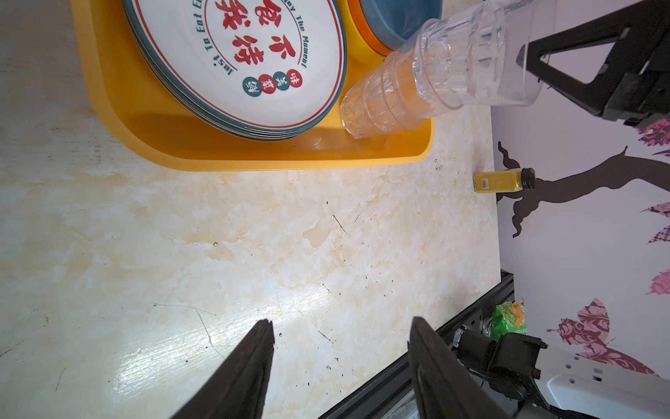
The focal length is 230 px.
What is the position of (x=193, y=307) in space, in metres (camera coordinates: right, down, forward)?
(-0.138, 0.097, 0.224)

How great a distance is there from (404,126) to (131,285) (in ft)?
0.977

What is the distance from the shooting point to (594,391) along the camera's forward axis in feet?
0.970

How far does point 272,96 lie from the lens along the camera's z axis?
243 mm

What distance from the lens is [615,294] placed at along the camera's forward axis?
0.521m

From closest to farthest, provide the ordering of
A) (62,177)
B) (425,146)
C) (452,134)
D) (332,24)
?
(62,177)
(332,24)
(425,146)
(452,134)

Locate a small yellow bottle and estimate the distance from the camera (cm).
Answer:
[504, 180], 49.8 cm

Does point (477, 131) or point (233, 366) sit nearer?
point (233, 366)

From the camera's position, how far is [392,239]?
387 mm

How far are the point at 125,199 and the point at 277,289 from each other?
16.4 cm

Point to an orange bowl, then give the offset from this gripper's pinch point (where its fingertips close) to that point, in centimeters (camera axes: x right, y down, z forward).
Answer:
[364, 34], offset (3.1, -22.8, 17.4)

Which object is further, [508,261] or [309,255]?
[508,261]

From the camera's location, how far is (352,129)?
1.062 ft

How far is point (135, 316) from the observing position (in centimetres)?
20.0

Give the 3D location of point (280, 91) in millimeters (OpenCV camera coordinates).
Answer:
(-61, -107, 248)

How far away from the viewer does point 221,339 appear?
0.237 m

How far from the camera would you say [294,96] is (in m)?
0.255

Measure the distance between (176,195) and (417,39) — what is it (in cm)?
26.4

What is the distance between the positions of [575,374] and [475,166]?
380 mm
